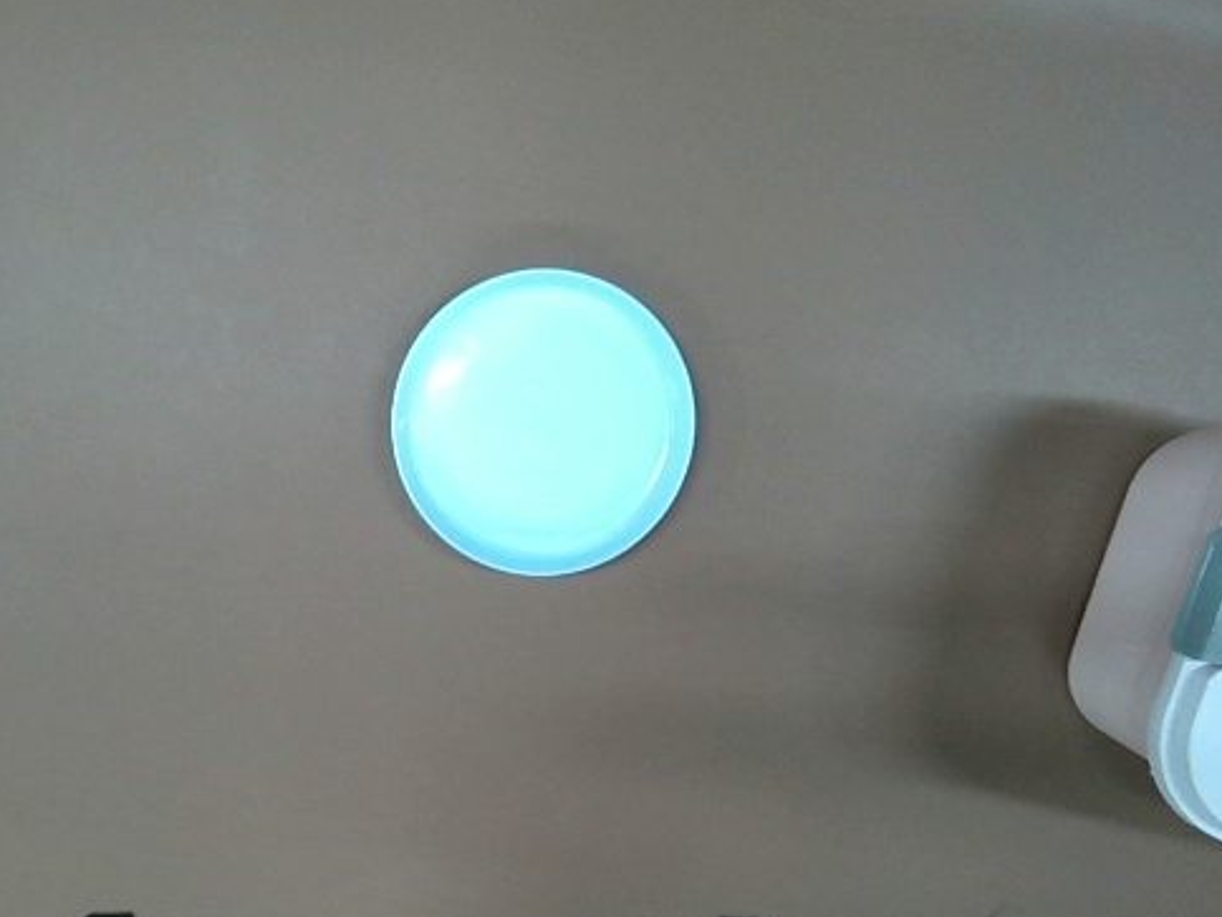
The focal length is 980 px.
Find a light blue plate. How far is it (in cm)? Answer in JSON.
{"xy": [544, 425], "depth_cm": 60.7}
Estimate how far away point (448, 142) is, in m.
0.588
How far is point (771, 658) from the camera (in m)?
0.634
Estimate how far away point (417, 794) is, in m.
0.660
